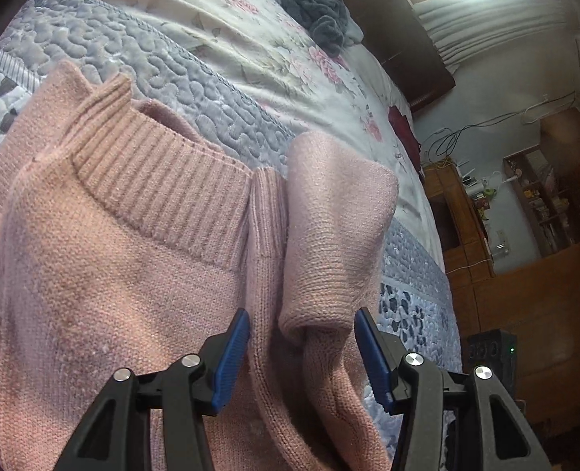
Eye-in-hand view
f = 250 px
Prompt: Looking at this photo, what's the depth of pixel (x=409, y=275)?
Response: Close to 470 mm.

Prompt: Between pixel (x=401, y=190) and pixel (x=146, y=95), how far is it?
Response: ~659 mm

Prompt: What is the depth value of pixel (x=401, y=190)?
Response: Pixel (x=401, y=190) sits about 651 mm away.

Prompt: 70 mm: is pixel (x=146, y=95) farther than that from the camera? Yes or no?
Response: yes

Prompt: What's the depth to pixel (x=134, y=219)?
Response: 123 mm from the camera.

Prompt: What's the straight distance from pixel (x=512, y=221) over to pixel (x=409, y=275)?
Response: I get 2337 mm.

